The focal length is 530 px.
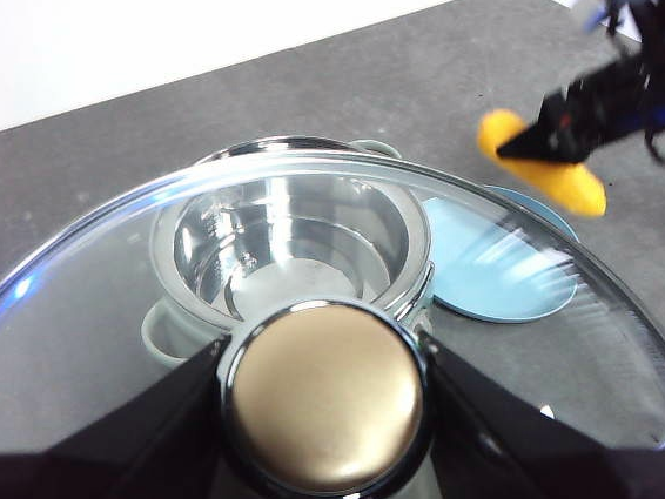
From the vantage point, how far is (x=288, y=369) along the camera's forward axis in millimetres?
100

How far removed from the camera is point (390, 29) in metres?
0.979

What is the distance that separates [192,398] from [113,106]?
79.9 cm

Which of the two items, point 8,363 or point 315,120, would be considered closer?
point 8,363

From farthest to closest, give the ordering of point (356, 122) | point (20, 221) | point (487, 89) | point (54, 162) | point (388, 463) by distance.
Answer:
point (487, 89)
point (356, 122)
point (54, 162)
point (20, 221)
point (388, 463)

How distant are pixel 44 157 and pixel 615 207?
0.739 metres

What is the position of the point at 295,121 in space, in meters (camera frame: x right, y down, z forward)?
(-0.054, -0.188, 0.780)

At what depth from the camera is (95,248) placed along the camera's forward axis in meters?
0.185

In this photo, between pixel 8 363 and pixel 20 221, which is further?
pixel 20 221

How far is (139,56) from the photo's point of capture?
0.784 m

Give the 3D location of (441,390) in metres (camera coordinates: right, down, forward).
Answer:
(0.021, 0.028, 0.106)

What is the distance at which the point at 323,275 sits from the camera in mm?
489

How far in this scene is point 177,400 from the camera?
0.095m

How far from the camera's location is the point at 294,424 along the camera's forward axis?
9.5 cm

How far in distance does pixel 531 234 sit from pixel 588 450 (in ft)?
0.416

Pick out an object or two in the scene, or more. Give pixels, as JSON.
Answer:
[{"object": "glass lid", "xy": [80, 312]}]

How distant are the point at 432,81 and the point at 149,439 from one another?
85.5 cm

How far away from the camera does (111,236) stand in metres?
0.191
